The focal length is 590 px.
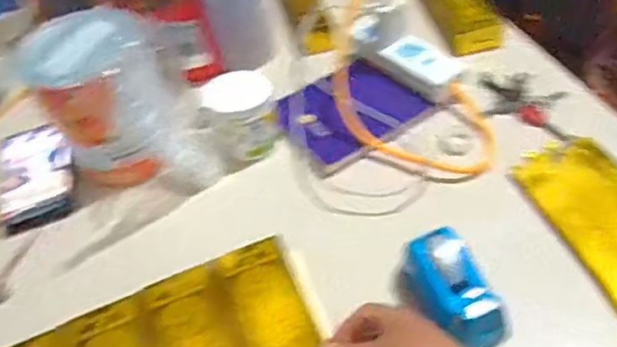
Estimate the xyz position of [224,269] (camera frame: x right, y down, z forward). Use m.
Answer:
(-0.078, 0.090, 0.574)

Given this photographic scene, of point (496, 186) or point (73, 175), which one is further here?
point (73, 175)

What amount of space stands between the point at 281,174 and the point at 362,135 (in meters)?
0.11

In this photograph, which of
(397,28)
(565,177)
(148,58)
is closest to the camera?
(565,177)

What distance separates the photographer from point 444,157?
677 millimetres

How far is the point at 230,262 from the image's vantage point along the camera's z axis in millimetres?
578

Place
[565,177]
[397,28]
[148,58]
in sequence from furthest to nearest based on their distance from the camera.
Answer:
[397,28] → [148,58] → [565,177]

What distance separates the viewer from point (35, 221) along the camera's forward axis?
71.7 centimetres

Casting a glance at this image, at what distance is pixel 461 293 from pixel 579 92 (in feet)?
1.20

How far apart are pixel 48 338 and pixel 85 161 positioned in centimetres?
20.9

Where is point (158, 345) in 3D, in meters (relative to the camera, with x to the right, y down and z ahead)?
(-0.127, 0.148, 0.533)

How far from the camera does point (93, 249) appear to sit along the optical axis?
676 mm

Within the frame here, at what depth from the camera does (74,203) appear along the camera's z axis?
71.0 cm

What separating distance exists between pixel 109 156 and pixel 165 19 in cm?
17.2

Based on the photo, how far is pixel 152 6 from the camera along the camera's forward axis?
71.7 centimetres

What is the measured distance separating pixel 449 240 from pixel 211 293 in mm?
224

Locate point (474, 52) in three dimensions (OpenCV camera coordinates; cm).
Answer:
(22.6, -16.6, 77.8)

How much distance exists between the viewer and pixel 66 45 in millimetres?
667

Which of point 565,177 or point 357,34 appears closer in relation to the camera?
point 565,177

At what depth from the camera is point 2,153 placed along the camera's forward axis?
77.1cm

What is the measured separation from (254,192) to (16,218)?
0.860 feet

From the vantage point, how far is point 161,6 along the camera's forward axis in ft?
2.38
